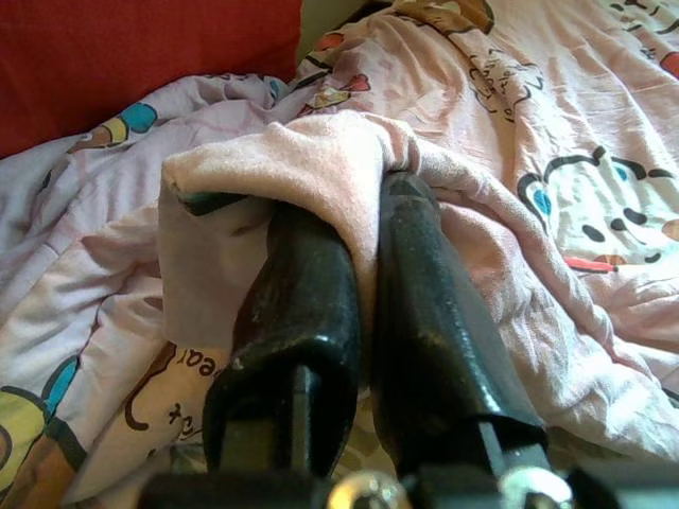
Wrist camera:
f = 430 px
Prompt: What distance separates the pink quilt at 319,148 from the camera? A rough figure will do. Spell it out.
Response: Seven centimetres

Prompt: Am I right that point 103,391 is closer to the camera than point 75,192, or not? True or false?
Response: True

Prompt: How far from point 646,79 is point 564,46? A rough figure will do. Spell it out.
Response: Twelve centimetres

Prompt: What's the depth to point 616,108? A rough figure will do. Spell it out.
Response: Fifty-one centimetres

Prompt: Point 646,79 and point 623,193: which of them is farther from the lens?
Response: Point 646,79

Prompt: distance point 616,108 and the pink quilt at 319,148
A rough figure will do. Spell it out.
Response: Fifty-eight centimetres

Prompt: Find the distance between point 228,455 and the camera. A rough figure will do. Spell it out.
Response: Six centimetres

